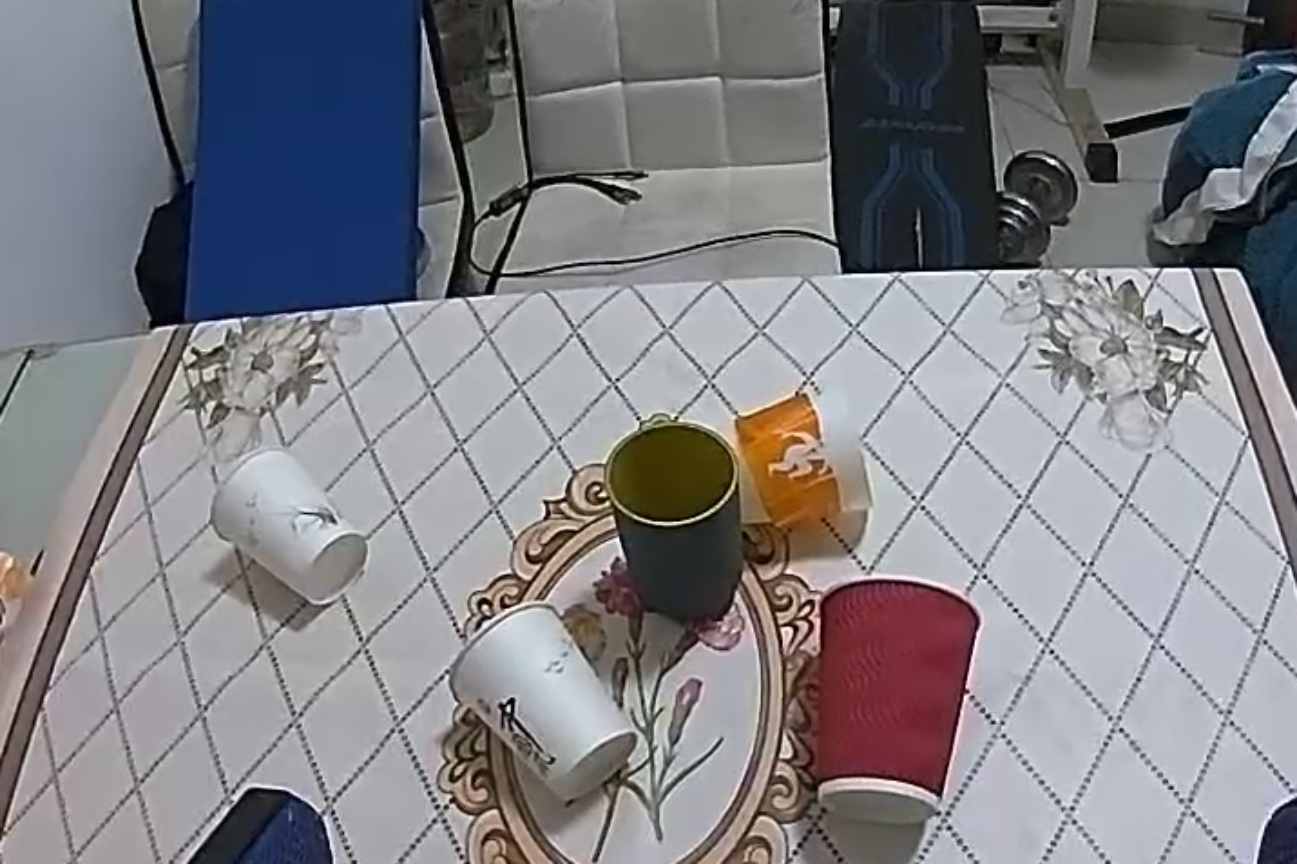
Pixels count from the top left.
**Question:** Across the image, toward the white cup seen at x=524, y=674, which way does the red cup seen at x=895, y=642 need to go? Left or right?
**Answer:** Left.

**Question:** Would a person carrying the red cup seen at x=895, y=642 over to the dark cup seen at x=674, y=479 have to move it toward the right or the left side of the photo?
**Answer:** Left.

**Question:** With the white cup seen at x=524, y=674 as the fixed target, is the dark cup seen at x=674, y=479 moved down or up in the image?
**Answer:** Down.

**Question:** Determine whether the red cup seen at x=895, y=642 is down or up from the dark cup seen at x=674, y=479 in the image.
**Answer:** Down.

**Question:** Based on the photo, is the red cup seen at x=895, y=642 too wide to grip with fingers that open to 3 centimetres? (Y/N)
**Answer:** Y.

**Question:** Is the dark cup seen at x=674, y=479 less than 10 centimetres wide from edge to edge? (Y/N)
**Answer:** Y.

